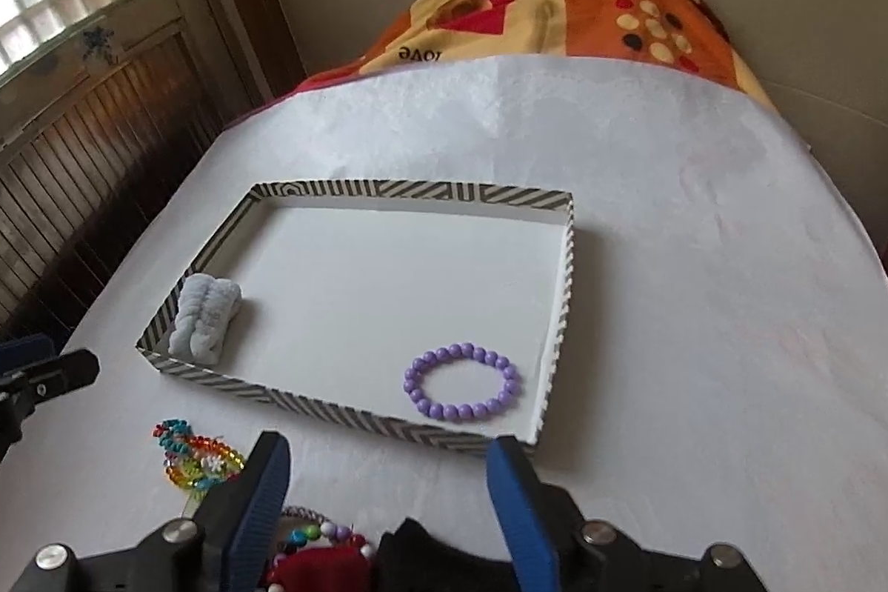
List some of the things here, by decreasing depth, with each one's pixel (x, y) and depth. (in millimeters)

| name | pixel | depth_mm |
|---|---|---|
| white shallow box | [344, 284] | 384 |
| colorful bead bracelet | [195, 464] | 299 |
| purple bead bracelet | [511, 387] | 281 |

